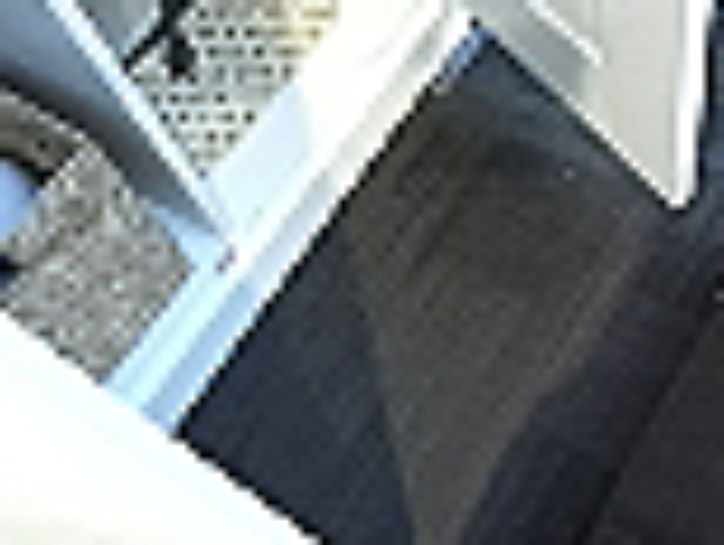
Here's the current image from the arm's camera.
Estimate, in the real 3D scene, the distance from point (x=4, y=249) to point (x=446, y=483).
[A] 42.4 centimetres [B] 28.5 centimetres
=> [A]
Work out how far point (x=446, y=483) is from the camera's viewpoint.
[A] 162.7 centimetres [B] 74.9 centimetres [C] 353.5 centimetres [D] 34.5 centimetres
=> [B]
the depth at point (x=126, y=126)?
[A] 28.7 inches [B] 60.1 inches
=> [A]
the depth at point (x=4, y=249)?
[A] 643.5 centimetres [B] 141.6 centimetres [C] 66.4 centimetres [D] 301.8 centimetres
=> [C]
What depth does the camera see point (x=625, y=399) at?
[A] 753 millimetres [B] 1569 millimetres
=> [A]
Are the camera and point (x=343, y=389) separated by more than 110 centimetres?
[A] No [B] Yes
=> [A]
